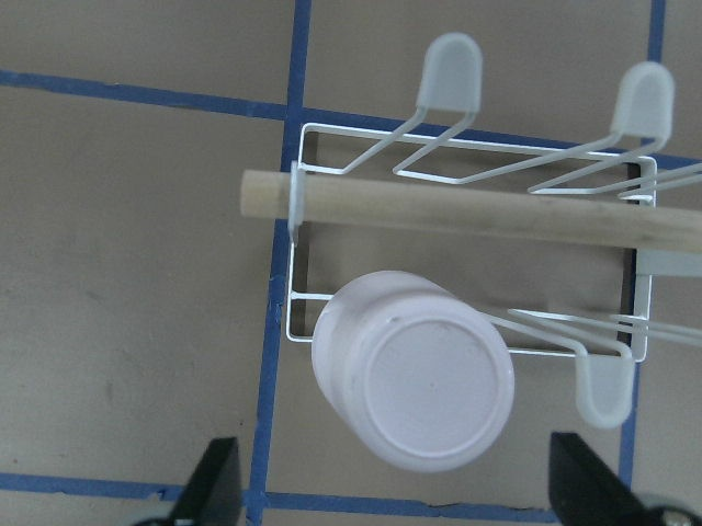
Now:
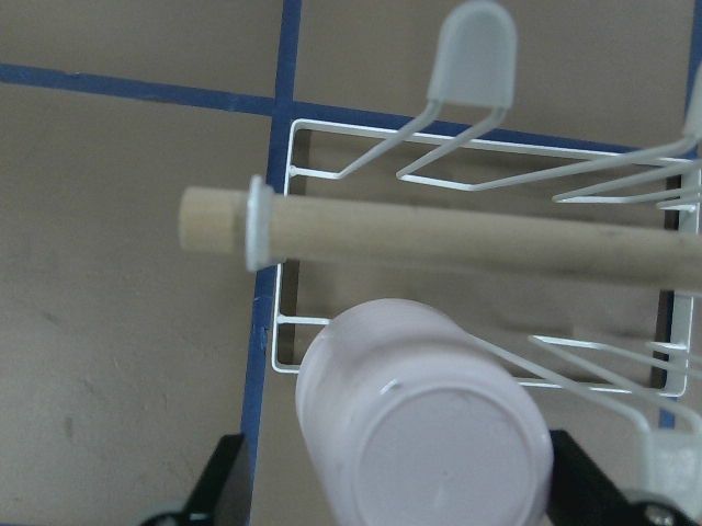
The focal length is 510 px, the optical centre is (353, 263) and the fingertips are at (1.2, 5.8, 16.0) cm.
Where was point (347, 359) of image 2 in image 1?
[357, 306]
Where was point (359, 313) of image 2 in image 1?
[364, 280]
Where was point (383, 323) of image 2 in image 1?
[384, 283]
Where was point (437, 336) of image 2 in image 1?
[425, 288]
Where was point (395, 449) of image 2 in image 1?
[395, 365]
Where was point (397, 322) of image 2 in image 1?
[395, 282]
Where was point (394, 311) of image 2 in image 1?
[392, 276]
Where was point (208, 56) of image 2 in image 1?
[230, 69]
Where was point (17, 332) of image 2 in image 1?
[63, 309]
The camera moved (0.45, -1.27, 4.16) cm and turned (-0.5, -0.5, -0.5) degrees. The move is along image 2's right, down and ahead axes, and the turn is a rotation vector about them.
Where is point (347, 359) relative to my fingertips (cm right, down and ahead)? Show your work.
In image 1: (357, 306)
Lens distortion: small
Without the rotation = (357, 306) rotated by (0.5, 0.5, 0.5) degrees = (361, 302)
Parallax in y = 302 - 359 = -57 px
Pixels from centre = 302 - 263 = 39 px
Depth = (focal length · move down - pixels from centre · move ahead) / parallax = (510 · (-1.27) - 39 · 4.16) / (-57) = (-647.7 - 162.24) / (-57) = -809.94 / (-57) = 14.2 cm
Right of the camera = (x - centre x) · depth / focal length = (347 - 353) · 14.2 / 510 = -0.2 cm
Down from the camera = (y - centre y) · depth / focal length = (359 - 263) · 14.2 / 510 = 2.7 cm
From the fingertips = (right, down, depth) - fingertips = (-0.2, 2.7, 14.2) - (1.2, 5.8, 16.0) = (-1.4, -3.1, -1.8) cm
Is that point where the fingertips would close? no
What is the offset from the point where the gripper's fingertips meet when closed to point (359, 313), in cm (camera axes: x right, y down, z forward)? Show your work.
In image 1: (364, 280)
Lens distortion: small
Without the rotation = (364, 280) rotated by (0.5, 0.5, 0.5) degrees = (368, 276)
Parallax in y = 276 - 313 = -37 px
Pixels from centre = 276 - 263 = 13 px
Depth = (focal length · move down - pixels from centre · move ahead) / parallax = (510 · (-1.27) - 13 · 4.16) / (-37) = (-647.7 - 54.08) / (-37) = -701.78 / (-37) = 19.0 cm
Right of the camera = (x - centre x) · depth / focal length = (359 - 353) · 19.0 / 510 = 0.2 cm
Down from the camera = (y - centre y) · depth / focal length = (313 - 263) · 19.0 / 510 = 1.9 cm
From the fingertips = (right, down, depth) - fingertips = (0.2, 1.9, 19.0) - (1.2, 5.8, 16.0) = (-1.0, -3.9, 3.0) cm
Is that point where the fingertips would close? no
